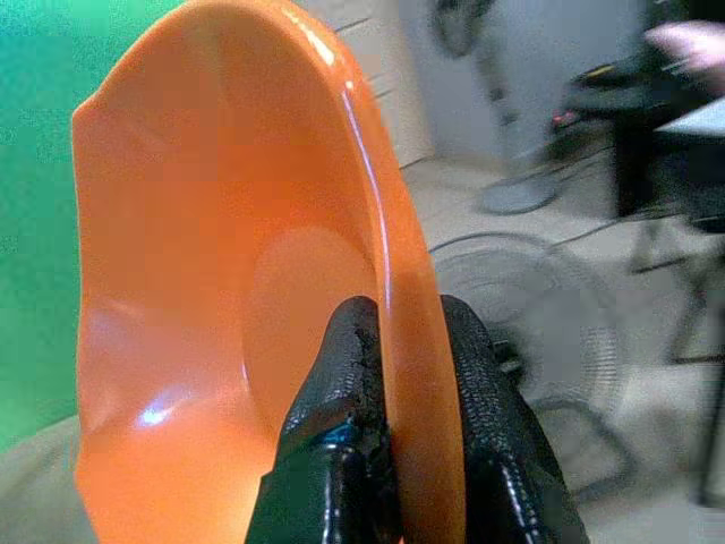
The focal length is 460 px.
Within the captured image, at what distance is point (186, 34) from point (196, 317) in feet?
0.359

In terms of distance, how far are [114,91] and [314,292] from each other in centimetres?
8.0

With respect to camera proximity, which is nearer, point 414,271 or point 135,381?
point 414,271

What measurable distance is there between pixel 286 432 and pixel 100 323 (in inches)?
5.77

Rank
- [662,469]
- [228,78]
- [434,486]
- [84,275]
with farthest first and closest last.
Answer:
[662,469] → [84,275] → [228,78] → [434,486]

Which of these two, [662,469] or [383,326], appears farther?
[662,469]

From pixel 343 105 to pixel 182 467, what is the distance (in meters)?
0.161

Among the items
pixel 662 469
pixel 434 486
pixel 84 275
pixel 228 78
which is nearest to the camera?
pixel 434 486

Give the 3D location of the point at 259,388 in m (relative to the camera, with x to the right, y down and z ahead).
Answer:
(-0.039, 0.046, 0.174)

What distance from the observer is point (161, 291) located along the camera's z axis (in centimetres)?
17.5

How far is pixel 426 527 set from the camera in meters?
0.059

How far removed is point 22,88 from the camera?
1.139ft

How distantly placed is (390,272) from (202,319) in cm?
13.4

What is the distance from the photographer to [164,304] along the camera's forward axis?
0.177 m

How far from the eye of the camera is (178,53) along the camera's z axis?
0.337ft

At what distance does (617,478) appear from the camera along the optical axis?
34.95 inches

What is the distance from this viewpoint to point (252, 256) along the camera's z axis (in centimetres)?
15.7

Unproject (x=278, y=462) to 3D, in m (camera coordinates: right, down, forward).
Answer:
(-0.011, 0.026, 0.060)

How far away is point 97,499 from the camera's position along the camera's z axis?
0.557ft

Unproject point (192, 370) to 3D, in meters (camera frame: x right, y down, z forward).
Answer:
(-0.068, 0.041, 0.182)

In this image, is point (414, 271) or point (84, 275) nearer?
point (414, 271)

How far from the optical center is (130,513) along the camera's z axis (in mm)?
168

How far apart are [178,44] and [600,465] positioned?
1.066m
